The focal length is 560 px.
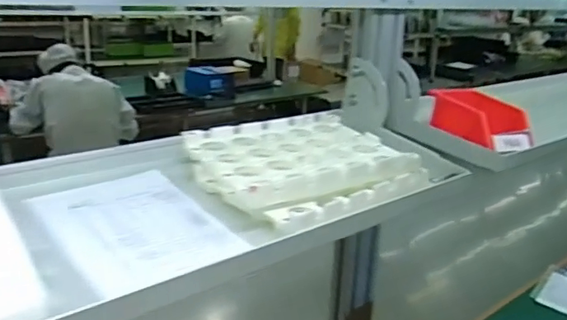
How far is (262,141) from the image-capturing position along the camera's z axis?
0.719 metres

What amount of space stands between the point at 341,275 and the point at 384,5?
1.597ft

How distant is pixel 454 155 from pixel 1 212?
648 millimetres

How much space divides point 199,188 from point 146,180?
6.3 cm

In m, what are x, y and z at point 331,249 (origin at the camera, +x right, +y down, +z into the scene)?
(0.089, 0.164, 1.023)

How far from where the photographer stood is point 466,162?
2.862 ft

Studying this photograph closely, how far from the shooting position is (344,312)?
1045 mm

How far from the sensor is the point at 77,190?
2.011 feet

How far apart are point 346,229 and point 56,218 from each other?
0.948ft

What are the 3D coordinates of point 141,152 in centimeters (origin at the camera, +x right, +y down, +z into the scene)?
(-17.7, -1.0, 70.2)

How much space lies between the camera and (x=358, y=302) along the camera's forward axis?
1049mm

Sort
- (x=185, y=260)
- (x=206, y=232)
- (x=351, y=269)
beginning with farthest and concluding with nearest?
(x=351, y=269), (x=206, y=232), (x=185, y=260)

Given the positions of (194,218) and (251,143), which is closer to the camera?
(194,218)

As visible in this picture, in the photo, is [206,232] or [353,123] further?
[353,123]

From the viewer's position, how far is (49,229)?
0.540 metres

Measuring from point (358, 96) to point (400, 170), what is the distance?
0.841ft

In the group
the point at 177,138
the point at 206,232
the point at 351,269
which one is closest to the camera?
the point at 206,232

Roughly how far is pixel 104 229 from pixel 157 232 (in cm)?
5.2

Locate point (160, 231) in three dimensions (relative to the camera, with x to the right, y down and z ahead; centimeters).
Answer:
(-12.5, 7.2, 57.1)

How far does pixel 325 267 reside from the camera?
1.036 m

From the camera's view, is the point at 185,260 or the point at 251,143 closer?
the point at 185,260

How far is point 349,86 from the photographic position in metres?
0.913

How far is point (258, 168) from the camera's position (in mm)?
649
